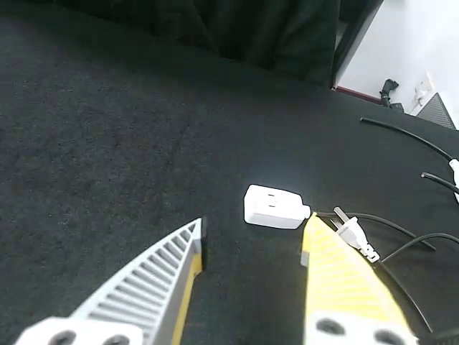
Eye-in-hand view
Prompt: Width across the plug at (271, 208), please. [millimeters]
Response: Close to 32 mm.

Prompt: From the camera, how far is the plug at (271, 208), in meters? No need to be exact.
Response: Its depth is about 0.27 m.

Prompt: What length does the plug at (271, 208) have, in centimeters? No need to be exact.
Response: Roughly 6 cm at its longest.

